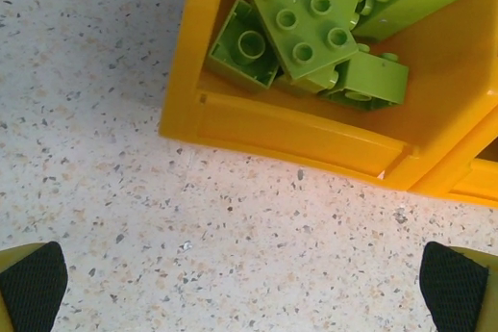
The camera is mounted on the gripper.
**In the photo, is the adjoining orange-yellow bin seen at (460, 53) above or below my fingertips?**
The adjoining orange-yellow bin seen at (460, 53) appears above the fingertips in the photo.

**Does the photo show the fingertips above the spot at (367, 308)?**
Yes.

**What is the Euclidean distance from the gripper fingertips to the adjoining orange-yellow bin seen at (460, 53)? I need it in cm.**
Estimated at 12.4 cm.

